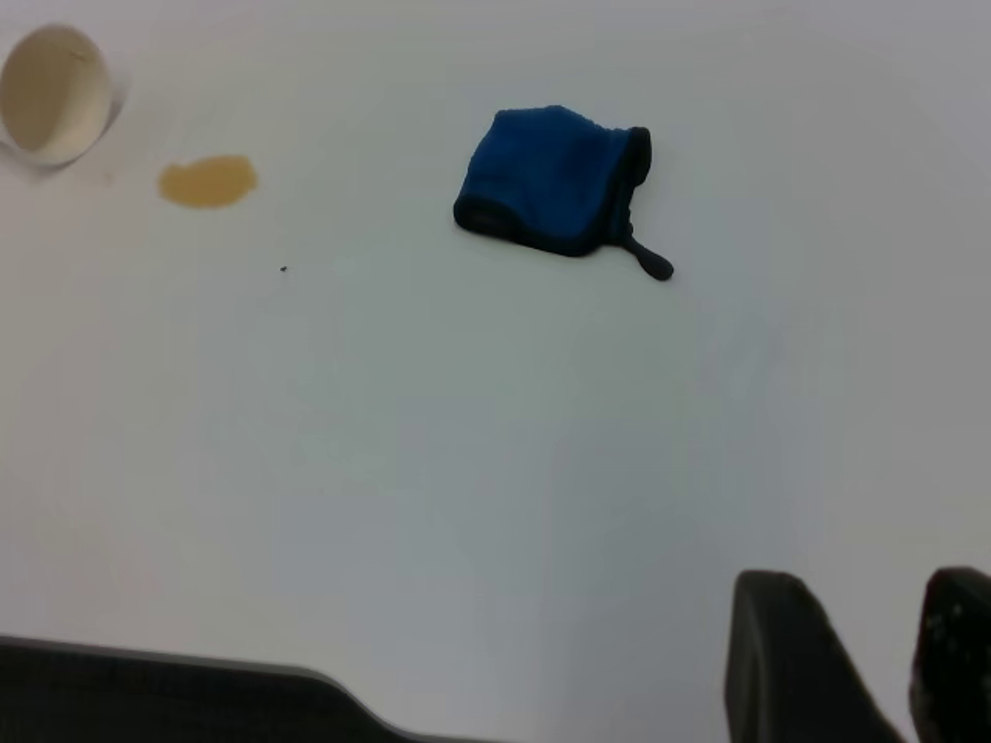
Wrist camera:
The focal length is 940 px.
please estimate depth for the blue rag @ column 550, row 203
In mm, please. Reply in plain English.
The camera sees the blue rag @ column 550, row 203 at a depth of 616mm.
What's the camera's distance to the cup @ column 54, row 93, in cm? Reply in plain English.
The cup @ column 54, row 93 appears at a camera distance of 65.7cm.
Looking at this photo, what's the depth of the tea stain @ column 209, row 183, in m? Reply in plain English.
The camera is separated from the tea stain @ column 209, row 183 by 0.640m.
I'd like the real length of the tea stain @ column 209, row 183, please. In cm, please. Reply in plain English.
The real-world length of the tea stain @ column 209, row 183 comes to approximately 6.6cm.
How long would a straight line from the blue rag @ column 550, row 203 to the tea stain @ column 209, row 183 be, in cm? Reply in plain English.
The 3D distance between the blue rag @ column 550, row 203 and the tea stain @ column 209, row 183 comes to 23.1cm.
